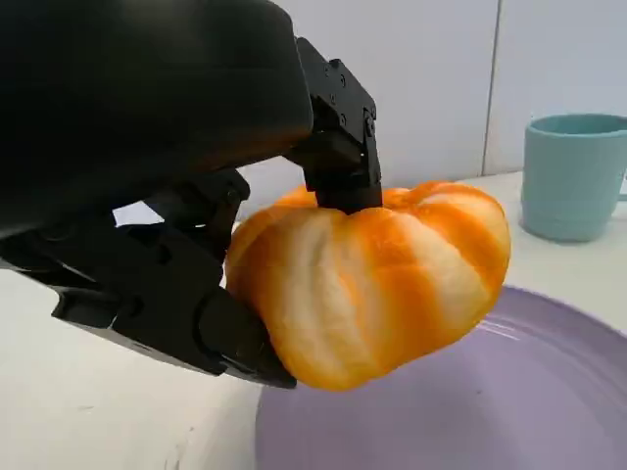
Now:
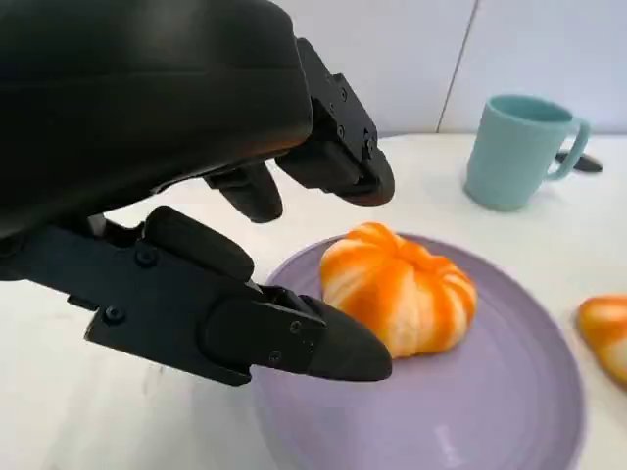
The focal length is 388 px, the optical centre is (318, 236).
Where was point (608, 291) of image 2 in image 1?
out of view
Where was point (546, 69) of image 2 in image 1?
[590, 89]
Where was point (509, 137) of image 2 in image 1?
[563, 156]
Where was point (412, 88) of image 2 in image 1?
[446, 133]
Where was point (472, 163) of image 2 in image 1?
[526, 194]
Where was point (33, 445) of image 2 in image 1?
out of view
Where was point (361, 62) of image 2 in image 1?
[388, 116]
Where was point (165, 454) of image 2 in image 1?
out of view
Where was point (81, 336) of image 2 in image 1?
[102, 428]
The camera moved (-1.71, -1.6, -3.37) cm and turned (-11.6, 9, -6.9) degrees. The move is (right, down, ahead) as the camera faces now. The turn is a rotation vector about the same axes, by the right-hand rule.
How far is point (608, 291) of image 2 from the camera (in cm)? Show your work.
Match in image 1: out of view, so can't triangulate
Depth by eye ≈ 32.2 cm
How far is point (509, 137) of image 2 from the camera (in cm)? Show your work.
Match in image 1: (563, 156)
Lens distortion: small
Without the rotation = (563, 156) rotated by (11.6, -9, 6.9) degrees = (507, 107)
Parallax in y = 107 − 137 = -30 px
Pixels from centre = 107 − 236 = -129 px
Depth = (focal length × move down − pixels from centre × move ahead) / parallax = (388 × (-1.6) − (-129) × (-3.37)) / (-30) = (-620.8 − 434.73) / (-30) = -1055.53 / (-30) = 35.2 cm
